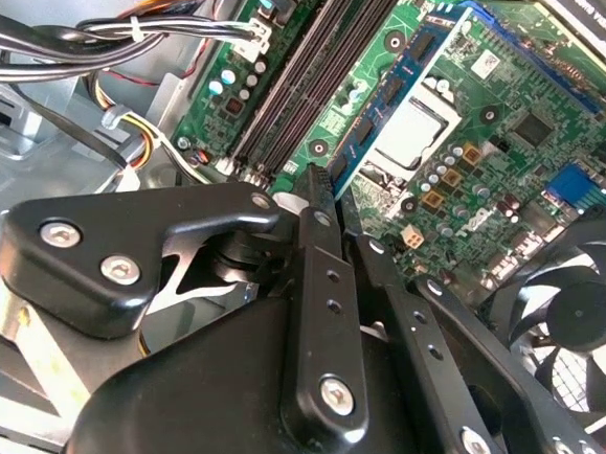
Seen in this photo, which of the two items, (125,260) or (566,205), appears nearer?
(125,260)

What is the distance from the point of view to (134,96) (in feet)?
0.84

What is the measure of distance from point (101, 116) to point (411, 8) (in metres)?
0.19

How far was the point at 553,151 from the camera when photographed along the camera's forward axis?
26.6cm

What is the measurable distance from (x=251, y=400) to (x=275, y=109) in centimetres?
20.1

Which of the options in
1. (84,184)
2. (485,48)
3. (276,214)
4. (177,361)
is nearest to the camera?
(177,361)

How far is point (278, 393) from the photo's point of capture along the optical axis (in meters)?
0.07

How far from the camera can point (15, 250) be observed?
68mm

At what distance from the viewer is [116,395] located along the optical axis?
5.8 cm

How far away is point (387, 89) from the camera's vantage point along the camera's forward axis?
0.521 feet

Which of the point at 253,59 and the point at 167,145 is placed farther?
the point at 167,145

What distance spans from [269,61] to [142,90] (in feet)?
0.28

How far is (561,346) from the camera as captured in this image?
21.1cm

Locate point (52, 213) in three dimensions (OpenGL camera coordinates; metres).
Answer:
(-0.047, 0.002, -0.076)

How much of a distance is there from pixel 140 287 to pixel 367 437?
4.7 centimetres

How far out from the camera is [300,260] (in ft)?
0.33

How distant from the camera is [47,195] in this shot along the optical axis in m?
0.16

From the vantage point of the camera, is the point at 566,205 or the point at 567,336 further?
the point at 566,205

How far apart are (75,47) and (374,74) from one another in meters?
0.15

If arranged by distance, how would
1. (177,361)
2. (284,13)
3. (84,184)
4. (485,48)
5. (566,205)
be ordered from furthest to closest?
(566,205) → (485,48) → (284,13) → (84,184) → (177,361)

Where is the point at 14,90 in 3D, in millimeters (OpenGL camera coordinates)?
(-125, 59, -174)

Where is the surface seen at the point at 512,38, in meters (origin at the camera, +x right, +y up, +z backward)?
(0.111, 0.101, -0.220)

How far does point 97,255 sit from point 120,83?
215 millimetres
